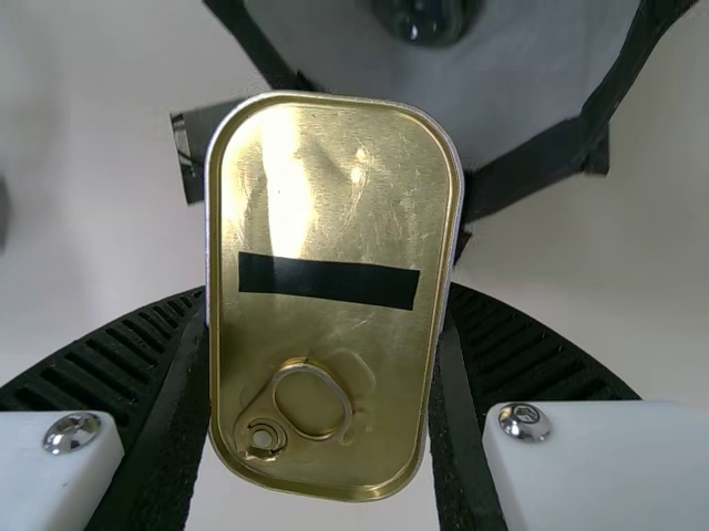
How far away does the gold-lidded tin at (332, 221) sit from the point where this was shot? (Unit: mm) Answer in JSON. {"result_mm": 95}
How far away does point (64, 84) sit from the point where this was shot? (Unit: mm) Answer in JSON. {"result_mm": 319}
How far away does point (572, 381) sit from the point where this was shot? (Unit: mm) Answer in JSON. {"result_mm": 78}
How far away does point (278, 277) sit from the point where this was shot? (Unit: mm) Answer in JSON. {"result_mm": 98}
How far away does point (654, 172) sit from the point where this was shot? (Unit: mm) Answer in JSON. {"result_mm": 296}
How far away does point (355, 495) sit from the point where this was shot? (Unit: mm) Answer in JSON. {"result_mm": 105}
